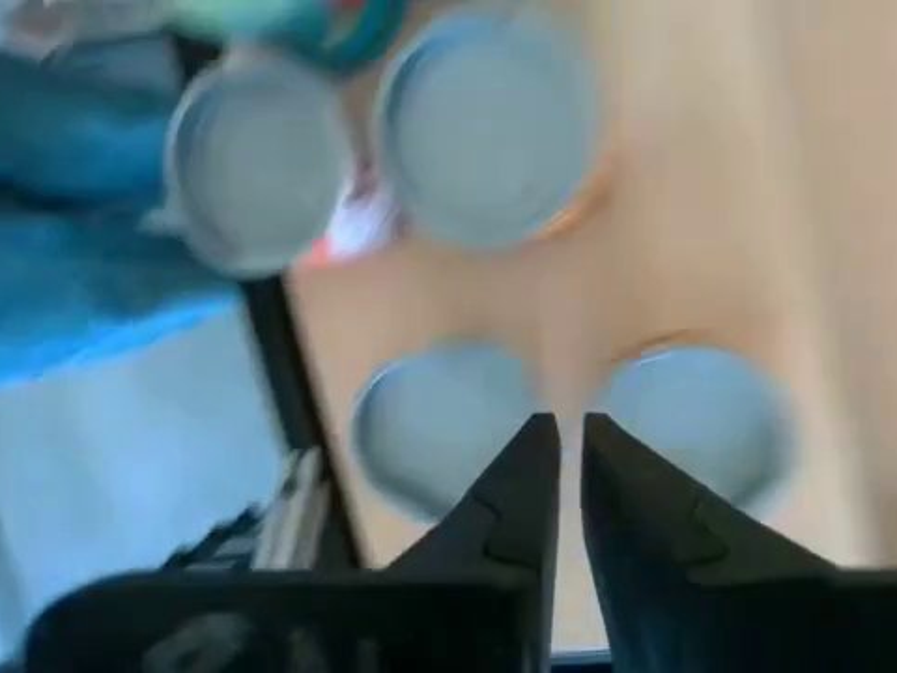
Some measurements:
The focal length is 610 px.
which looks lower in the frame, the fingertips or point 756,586 Point 756,586.
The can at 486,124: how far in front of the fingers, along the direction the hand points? 3.3 in.
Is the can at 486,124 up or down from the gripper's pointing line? Up.
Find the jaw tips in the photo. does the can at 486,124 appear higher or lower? Higher.
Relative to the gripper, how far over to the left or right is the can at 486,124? Left 0.8 in.
